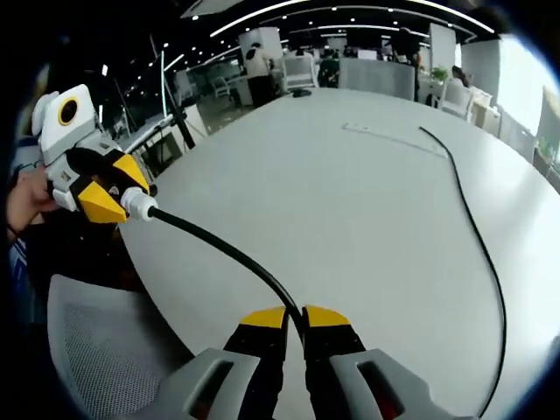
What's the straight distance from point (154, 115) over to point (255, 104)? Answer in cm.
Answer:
330 centimeters
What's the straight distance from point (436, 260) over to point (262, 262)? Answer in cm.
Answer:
24 centimeters
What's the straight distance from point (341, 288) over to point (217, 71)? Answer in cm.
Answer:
531 centimeters
